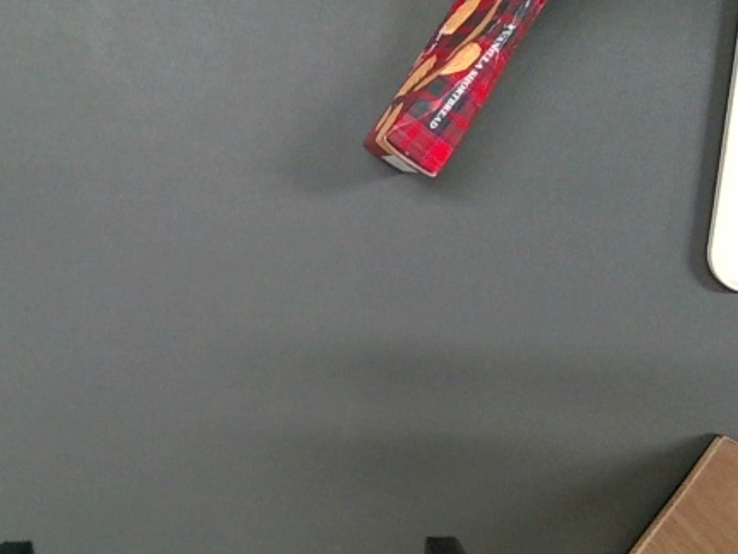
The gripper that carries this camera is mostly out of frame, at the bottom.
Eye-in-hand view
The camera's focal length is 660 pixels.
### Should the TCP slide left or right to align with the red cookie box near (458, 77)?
Right

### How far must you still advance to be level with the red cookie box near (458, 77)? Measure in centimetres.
26.1 cm

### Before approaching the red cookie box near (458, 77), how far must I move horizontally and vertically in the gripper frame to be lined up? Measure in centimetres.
12.3 cm to the right, 16.4 cm up

